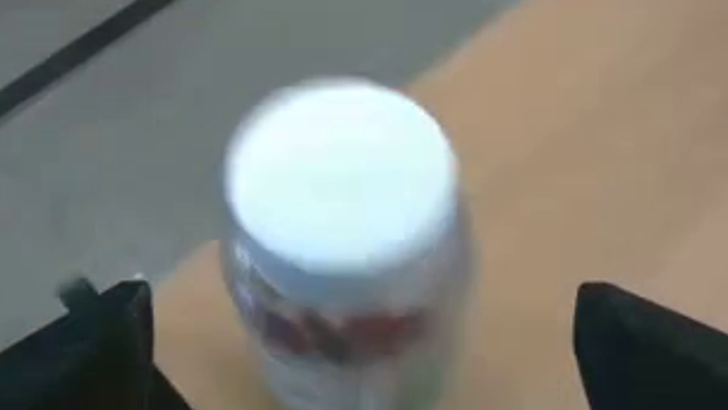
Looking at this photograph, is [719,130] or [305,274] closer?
[305,274]

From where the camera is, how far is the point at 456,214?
175 mm

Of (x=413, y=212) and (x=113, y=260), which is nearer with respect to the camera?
(x=413, y=212)

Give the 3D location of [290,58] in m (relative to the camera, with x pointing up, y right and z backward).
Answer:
(0.304, -0.155, -1.600)

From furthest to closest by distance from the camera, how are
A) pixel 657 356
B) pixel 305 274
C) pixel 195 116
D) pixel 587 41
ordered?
pixel 195 116, pixel 587 41, pixel 305 274, pixel 657 356

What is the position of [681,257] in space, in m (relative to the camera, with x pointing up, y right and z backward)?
(-0.018, 0.110, -0.281)

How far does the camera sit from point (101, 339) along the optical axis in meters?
0.084

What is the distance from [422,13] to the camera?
1.648 metres

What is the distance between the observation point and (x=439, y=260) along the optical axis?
173 mm

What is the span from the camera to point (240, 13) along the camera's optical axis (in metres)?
1.673

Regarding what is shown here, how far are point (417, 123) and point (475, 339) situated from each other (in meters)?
0.114

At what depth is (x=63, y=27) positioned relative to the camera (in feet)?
5.471

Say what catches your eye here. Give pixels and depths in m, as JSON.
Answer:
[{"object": "bottle", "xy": [346, 260], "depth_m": 0.157}]

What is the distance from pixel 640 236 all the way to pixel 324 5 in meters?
1.470

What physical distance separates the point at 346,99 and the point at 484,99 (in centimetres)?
15.2

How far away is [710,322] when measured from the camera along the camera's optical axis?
26.9 centimetres

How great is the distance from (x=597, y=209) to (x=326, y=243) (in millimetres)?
163

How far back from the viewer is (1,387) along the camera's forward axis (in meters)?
0.071
